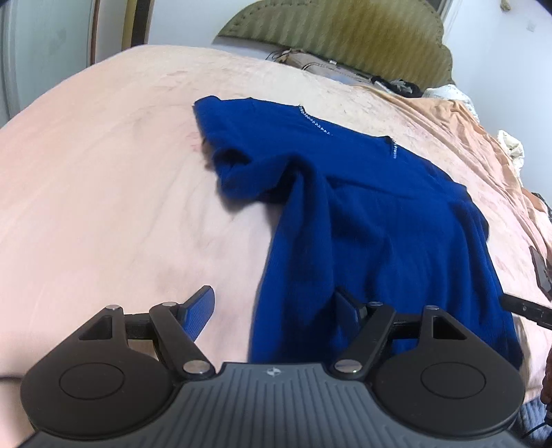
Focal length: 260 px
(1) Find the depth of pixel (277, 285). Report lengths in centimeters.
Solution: around 15.6 centimetres
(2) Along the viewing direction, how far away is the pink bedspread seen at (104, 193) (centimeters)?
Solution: around 17.5 centimetres
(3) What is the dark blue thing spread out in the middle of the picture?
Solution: It is a piece of clothing that looks like a long-sleeved top.
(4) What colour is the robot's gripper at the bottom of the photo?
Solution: The gripper is black.
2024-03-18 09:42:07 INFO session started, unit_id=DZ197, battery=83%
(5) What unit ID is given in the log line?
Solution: DZ197
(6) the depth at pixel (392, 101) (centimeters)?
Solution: around 71.5 centimetres
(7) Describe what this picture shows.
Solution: A dark blue garment lies on a bed with a pale pink cover, with a curved olive-green headboard behind it and a black two-fingered gripper in front.
